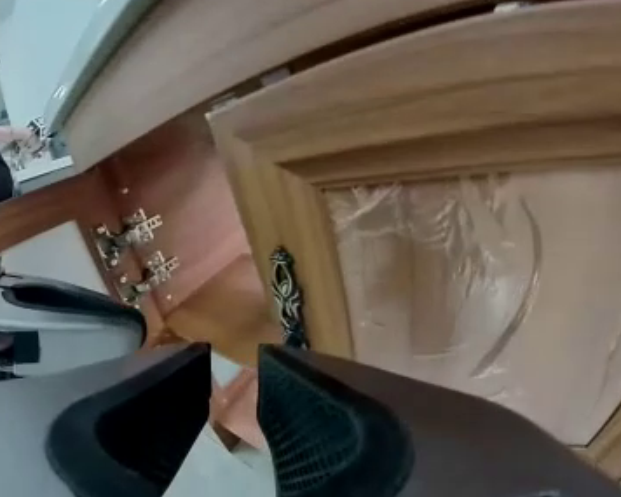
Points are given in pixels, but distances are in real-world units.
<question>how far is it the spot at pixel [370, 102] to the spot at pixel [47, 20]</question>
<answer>435.0 cm</answer>
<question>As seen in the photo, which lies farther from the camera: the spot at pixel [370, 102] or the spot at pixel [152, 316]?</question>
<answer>the spot at pixel [152, 316]</answer>
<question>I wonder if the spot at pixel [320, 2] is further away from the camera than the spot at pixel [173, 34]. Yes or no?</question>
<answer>no</answer>
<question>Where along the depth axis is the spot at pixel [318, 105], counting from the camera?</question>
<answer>10.3 cm</answer>
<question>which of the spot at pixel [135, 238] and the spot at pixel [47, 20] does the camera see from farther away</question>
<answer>the spot at pixel [47, 20]</answer>
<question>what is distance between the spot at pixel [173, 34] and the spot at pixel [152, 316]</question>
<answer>38.0 cm</answer>
